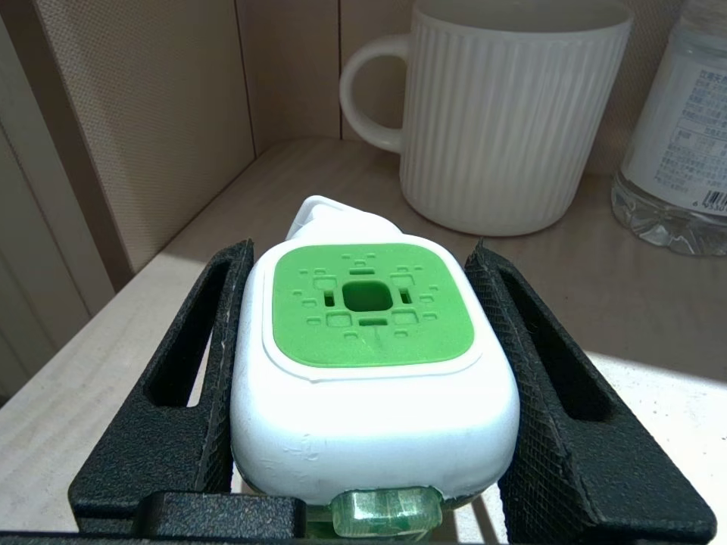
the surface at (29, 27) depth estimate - 14.0 centimeters.
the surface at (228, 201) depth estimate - 24.8 centimeters.
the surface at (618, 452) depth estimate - 6.8 centimeters.
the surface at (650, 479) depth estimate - 6.5 centimeters.
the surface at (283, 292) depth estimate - 8.1 centimeters.
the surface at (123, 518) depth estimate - 5.8 centimeters.
